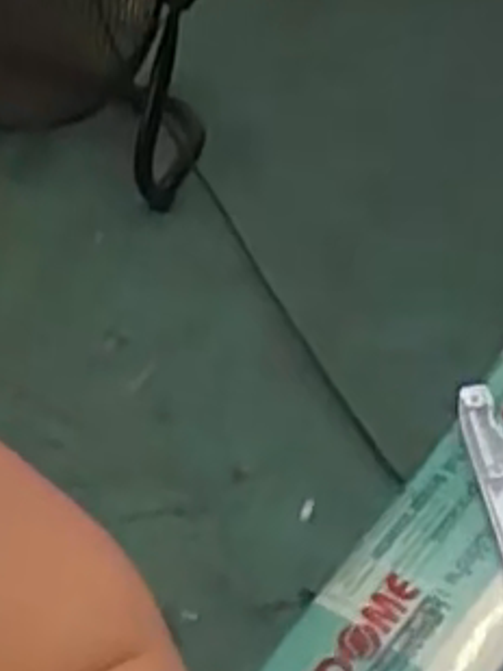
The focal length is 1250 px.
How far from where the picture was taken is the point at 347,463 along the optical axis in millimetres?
1265

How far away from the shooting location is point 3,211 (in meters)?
1.537

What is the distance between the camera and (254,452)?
1.278 metres

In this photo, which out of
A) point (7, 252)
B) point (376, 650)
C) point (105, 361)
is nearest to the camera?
point (376, 650)

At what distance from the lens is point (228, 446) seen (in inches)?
50.56

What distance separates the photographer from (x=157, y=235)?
1.471 m

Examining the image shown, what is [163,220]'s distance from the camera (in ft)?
4.847

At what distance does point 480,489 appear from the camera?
15.72 inches

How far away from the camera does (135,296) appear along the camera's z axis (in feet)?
4.594

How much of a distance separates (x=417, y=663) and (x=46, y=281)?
1167 mm

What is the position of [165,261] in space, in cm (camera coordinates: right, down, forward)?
(-10.0, -8.5, 144.6)

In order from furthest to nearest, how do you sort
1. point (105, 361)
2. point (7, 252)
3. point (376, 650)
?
point (7, 252) → point (105, 361) → point (376, 650)

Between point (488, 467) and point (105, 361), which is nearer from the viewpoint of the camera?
point (488, 467)

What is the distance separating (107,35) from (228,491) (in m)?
0.554

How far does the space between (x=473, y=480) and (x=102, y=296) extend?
1.054 metres

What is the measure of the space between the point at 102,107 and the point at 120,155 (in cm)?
6.6

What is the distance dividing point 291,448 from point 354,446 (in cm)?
6.3

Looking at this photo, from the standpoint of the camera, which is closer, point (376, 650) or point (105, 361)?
point (376, 650)

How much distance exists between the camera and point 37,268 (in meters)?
1.500

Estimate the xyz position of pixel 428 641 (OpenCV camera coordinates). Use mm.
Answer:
(51, 90, 371)

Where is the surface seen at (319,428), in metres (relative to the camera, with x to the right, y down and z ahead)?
(0.069, 0.097, 1.302)

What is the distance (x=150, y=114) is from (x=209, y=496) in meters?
0.477

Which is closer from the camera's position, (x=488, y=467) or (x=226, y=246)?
(x=488, y=467)
